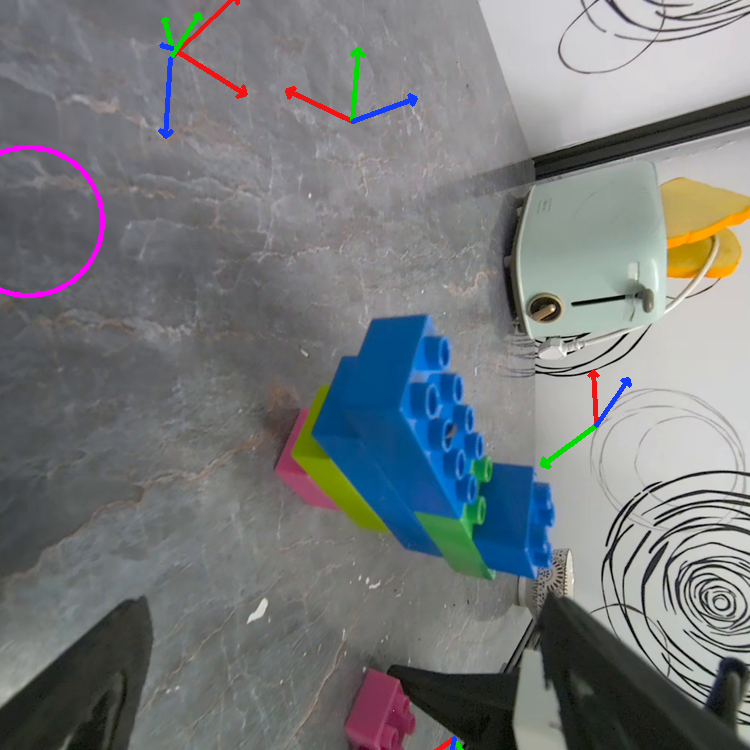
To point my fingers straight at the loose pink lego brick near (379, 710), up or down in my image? down
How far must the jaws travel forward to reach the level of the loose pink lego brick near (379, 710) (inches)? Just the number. 2.4
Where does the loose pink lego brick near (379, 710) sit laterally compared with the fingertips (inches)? 0.8 to the right
